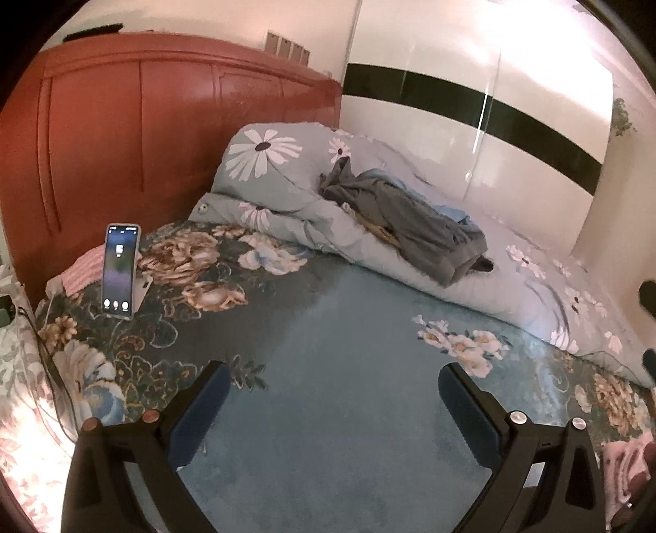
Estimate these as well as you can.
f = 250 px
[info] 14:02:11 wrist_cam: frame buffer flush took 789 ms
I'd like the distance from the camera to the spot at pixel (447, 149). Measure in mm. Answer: 1427
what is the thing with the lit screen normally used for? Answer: calls, messages and apps
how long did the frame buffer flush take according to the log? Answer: the frame buffer flush took 789 ms.
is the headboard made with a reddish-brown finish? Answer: yes, the headboard is reddish-brown.
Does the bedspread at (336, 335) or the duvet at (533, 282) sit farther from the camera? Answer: duvet
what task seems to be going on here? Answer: tidying up a bed
